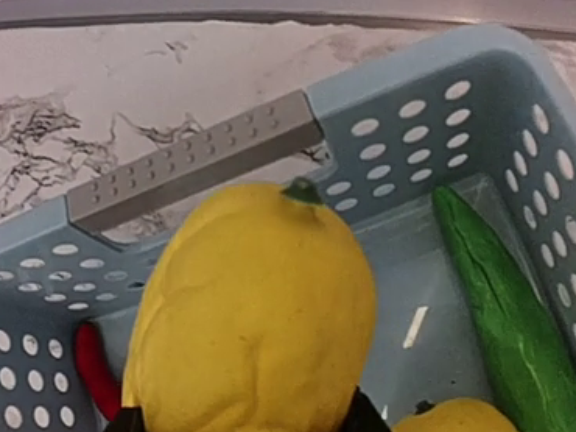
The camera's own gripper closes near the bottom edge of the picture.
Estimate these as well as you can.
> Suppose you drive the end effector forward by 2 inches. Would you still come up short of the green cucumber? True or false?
False
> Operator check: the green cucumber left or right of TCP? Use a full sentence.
In this image, the green cucumber sits on the gripper's right.
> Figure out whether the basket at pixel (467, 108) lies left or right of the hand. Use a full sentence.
From the hand's current position, the basket is to the right.
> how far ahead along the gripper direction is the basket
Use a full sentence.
Along the gripper's pointing direction, the basket lies ahead of the fingertips by 3.2 inches.
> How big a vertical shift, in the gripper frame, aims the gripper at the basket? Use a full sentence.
Seen from the wrist camera, the basket sits off the gripper axis vertically, at 1.3 inches up.
